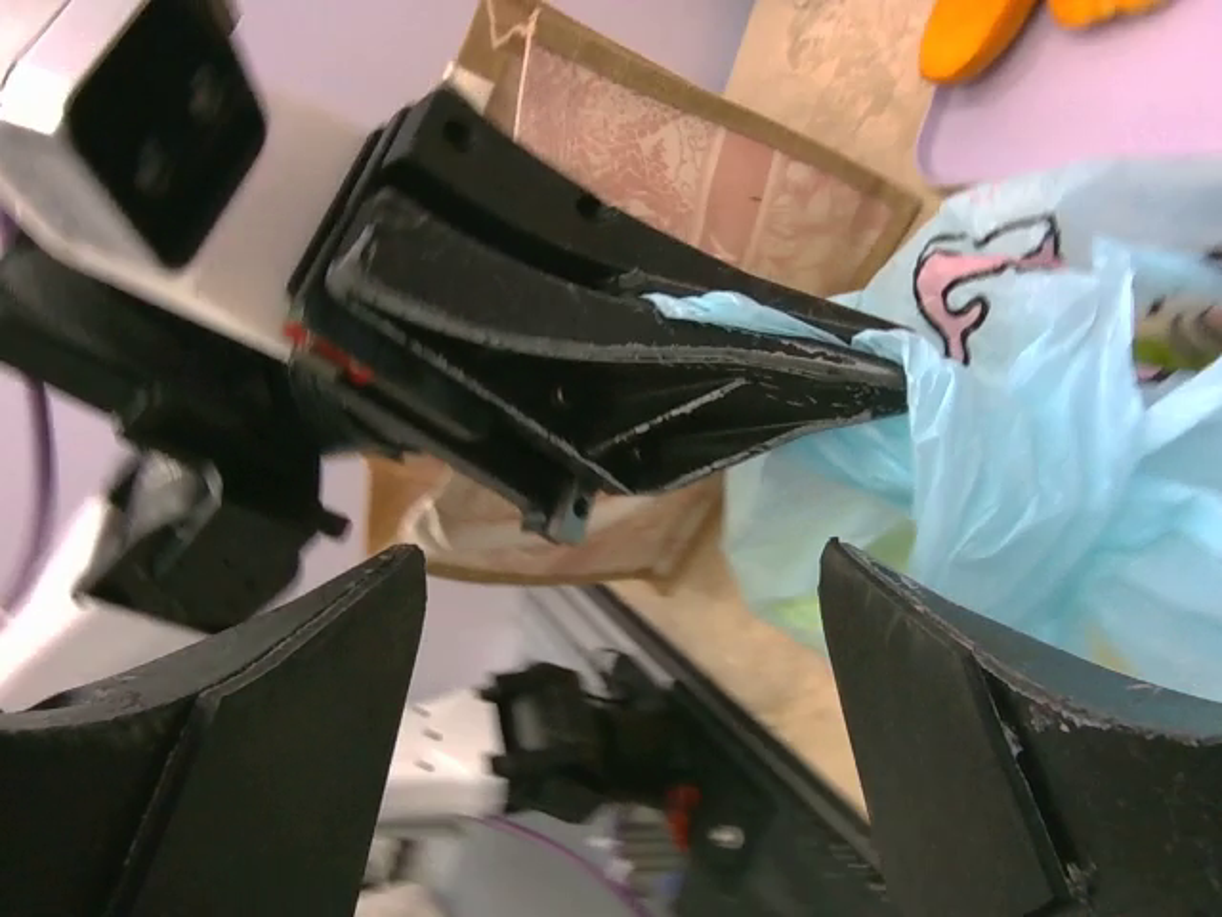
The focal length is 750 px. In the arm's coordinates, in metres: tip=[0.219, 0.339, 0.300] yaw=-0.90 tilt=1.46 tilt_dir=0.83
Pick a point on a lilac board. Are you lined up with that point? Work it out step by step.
Lilac board: at (1127, 86)
Going straight down, the gripper lands at: (1219, 711)
Gap right in the image ≈ 0.063 m (as if seen from straight overhead; perspective puts the point's pixel left of the landing spot)
Gap up in the image ≈ 0.291 m
Image right, in the arm's axes = (cos(yaw), sin(yaw)) = (cos(-0.90), sin(-0.90)) = (0.622, -0.783)
Image up, in the arm's axes = (-sin(yaw), cos(yaw)) = (0.783, 0.622)
Move = gap right × image right + gap up × image up = 0.063 × (0.622, -0.783) + 0.291 × (0.783, 0.622) = (0.267, 0.132) m
New position = tip + move = (0.219, 0.339) + (0.267, 0.132) = (0.486, 0.471) m
Distance to move = √(0.267² + 0.132²) = 0.298 m
Lined up (within 0.02 m)? 0.298 ≥ 0.02, so no
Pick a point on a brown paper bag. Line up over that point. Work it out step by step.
Brown paper bag: at (694, 163)
Going straight down, the gripper lands at: (1219, 711)
Gap right in the image ≈ -0.090 m
Gap up in the image ≈ 0.282 m
Image right, in the arm's axes = (cos(yaw), sin(yaw)) = (cos(-0.90), sin(-0.90)) = (0.622, -0.783)
Image up, in the arm's axes = (-sin(yaw), cos(yaw)) = (0.783, 0.622)
Move = gap right × image right + gap up × image up = -0.090 × (0.622, -0.783) + 0.282 × (0.783, 0.622) = (0.165, 0.246) m
New position = tip + move = (0.219, 0.339) + (0.165, 0.246) = (0.384, 0.585) m
Distance to move = √(0.165² + 0.246²) = 0.296 m
Lined up already (within 0.02 m)? 0.296 ≥ 0.02, so no
